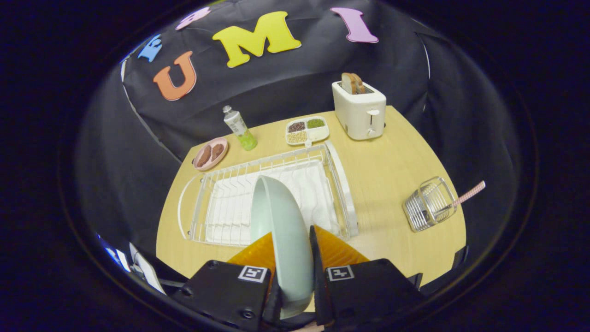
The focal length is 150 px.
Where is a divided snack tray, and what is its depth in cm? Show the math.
Position in the image: (307, 130)
Edges: (285, 136), (328, 127)
Size in the image = √((328 - 285)² + (136 - 127)²) = 44 px
True size ≈ 17.4 cm
Depth = focal length × true size / size in the image = 150 × 17.4 / 44 = 59.3 cm
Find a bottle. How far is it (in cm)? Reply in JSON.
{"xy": [240, 127], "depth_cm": 48.7}
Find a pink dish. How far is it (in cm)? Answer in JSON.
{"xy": [210, 152], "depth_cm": 62.6}
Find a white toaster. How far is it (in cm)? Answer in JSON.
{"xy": [359, 110], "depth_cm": 36.5}
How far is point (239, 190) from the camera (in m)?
0.43
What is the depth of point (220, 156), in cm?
56.6
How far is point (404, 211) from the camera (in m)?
0.29
